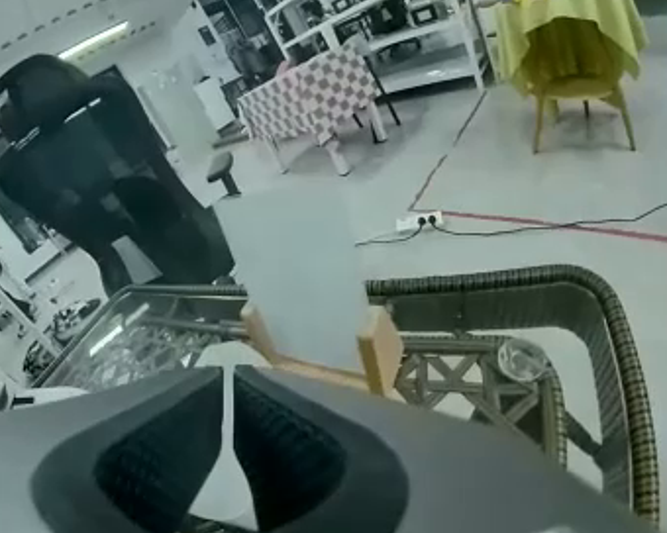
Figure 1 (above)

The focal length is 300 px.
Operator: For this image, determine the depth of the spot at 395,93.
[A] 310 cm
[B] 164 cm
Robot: [A]
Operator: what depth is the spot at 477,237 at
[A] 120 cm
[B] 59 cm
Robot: [A]
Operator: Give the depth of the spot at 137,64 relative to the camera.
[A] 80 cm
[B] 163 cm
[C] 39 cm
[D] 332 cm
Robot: [D]
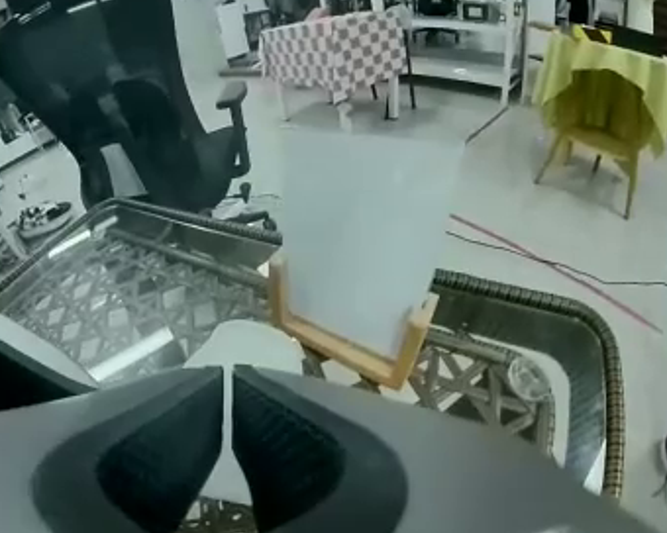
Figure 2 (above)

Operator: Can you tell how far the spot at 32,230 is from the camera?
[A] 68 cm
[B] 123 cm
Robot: [B]
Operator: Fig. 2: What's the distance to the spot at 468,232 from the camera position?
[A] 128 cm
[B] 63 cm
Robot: [A]
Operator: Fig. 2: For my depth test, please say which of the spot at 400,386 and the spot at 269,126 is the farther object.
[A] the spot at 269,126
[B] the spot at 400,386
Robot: [A]
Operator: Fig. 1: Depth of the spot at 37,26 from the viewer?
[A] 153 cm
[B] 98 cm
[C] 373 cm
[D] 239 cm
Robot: [A]
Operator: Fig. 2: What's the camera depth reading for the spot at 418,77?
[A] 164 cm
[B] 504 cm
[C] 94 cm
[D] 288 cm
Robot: [D]
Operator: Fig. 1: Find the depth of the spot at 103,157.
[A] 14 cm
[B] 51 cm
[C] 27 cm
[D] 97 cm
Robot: [B]
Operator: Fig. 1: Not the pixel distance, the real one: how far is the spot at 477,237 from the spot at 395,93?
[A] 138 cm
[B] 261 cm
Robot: [B]
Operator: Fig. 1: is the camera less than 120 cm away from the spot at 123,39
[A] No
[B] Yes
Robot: [A]
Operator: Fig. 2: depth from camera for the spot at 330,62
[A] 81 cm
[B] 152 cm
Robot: [B]
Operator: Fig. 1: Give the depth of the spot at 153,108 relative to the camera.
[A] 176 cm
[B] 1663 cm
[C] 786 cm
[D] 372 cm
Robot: [D]
